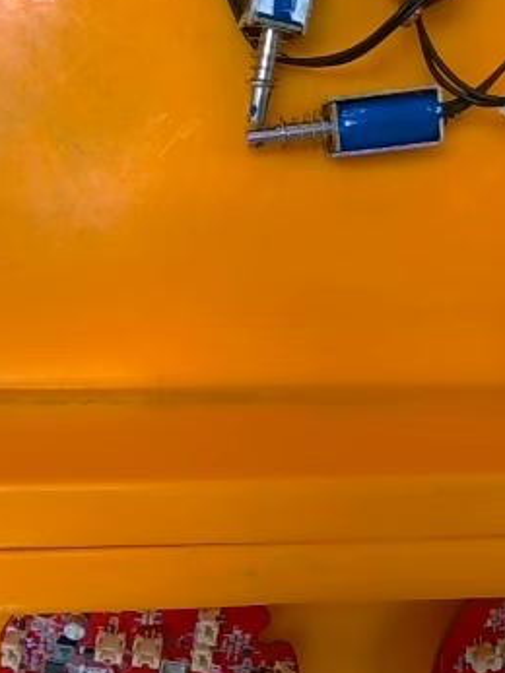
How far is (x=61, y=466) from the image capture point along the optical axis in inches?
6.60

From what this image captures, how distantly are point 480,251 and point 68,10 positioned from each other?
0.425 ft

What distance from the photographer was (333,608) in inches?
9.29

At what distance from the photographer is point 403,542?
0.17 m

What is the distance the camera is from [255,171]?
0.705 ft

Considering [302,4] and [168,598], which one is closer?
[168,598]

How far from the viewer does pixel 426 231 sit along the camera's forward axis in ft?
0.73

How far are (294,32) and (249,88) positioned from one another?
0.064 feet

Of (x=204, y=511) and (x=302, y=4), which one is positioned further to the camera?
(x=302, y=4)

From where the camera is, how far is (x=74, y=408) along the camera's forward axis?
0.681ft

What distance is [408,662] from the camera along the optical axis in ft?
0.79

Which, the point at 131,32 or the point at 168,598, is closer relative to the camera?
the point at 168,598

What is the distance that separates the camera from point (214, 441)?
0.607 feet

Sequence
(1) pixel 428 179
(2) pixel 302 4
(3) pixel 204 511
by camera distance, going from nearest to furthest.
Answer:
(3) pixel 204 511 → (2) pixel 302 4 → (1) pixel 428 179

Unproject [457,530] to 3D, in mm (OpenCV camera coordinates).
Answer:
(46, 44, 168)

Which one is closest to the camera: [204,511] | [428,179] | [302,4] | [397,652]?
[204,511]

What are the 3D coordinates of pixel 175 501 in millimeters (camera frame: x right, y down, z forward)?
(-16, 35, 161)

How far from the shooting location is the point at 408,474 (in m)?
0.17

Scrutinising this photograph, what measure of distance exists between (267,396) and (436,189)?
0.08m

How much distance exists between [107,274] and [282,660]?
12.8cm

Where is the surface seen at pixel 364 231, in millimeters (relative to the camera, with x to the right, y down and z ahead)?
(32, -29, 220)

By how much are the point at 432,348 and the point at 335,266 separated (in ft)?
0.12

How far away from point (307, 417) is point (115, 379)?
5.8 cm
